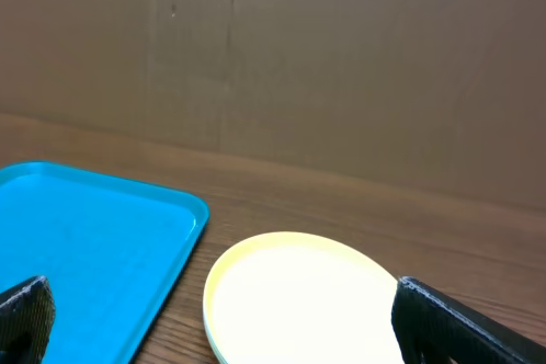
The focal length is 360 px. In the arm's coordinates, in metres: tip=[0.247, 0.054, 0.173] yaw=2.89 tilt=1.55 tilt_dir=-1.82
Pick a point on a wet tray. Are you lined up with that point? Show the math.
Wet tray: at (94, 230)
Going straight down, the gripper lands: below the image
Gap right in the image ≈ -0.133 m
Gap up in the image ≈ 0.266 m
Image right, in the arm's axes = (cos(yaw), sin(yaw)) = (cos(2.89), sin(2.89)) = (-0.969, 0.249)
Image up, in the arm's axes = (-sin(yaw), cos(yaw)) = (-0.249, -0.969)
Move = gap right × image right + gap up × image up = -0.133 × (-0.969, 0.249) + 0.266 × (-0.249, -0.969) = (0.063, -0.291) m
New position = tip + move = (0.247, 0.054) + (0.063, -0.291) = (0.310, -0.237) m
Length of the move = √(0.063² + (-0.291)²) = 0.298 m
Lined up (within 0.02 m)? 0.298 ≥ 0.02, so no
